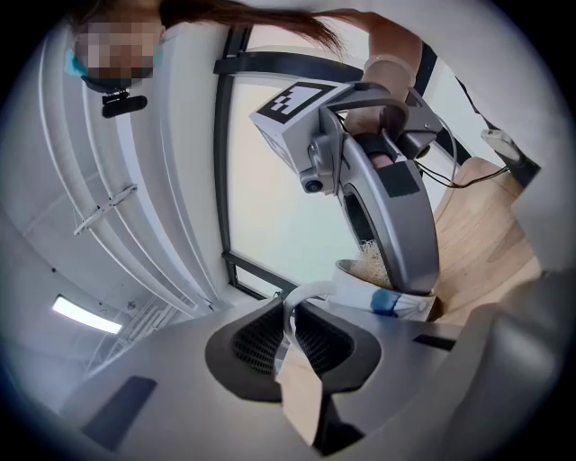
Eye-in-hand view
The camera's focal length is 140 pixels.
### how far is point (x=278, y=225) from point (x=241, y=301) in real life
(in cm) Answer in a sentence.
A string stretched from point (x=241, y=301) to point (x=278, y=225) would measure 178.3 centimetres.

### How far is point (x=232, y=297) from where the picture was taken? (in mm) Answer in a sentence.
Seen from the camera, point (x=232, y=297) lies at a depth of 2154 millimetres.

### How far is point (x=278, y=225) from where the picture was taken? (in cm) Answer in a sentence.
The z-distance from the camera to point (x=278, y=225) is 107.6 centimetres.

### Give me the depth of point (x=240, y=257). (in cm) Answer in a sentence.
The camera sees point (x=240, y=257) at a depth of 158.6 centimetres.

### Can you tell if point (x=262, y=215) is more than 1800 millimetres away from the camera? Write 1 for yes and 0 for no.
0

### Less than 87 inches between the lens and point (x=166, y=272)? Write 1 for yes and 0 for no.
1

